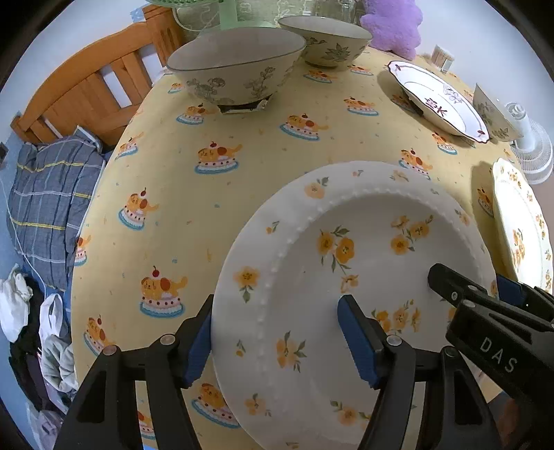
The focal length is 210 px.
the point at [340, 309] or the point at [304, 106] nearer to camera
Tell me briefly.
Looks like the point at [340, 309].
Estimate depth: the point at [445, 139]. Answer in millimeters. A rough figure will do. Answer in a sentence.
That's 182 mm.
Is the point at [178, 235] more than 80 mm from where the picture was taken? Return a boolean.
True
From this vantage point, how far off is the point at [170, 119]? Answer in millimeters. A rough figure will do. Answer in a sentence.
The camera is 179 mm from the point at [170, 119].
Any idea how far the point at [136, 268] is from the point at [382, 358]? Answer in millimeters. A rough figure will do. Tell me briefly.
Approximately 162 mm.
